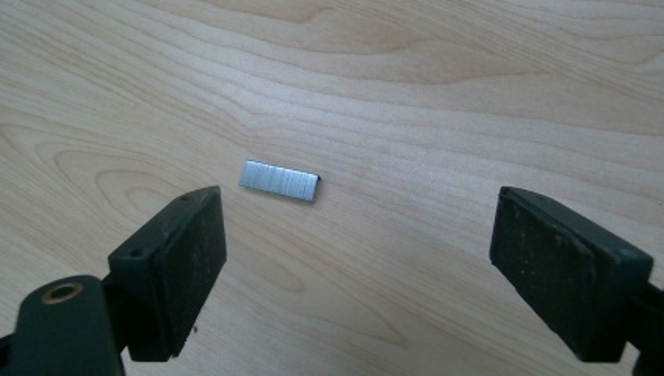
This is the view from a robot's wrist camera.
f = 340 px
Q: Planning a pinch grasp on the staple strip: how wide is it?
A: 0.011 m
Q: Longest side of the staple strip — how long?
A: 0.036 m
Q: Tell me how far into the scene the staple strip sits, measured from the camera.
A: 0.155 m
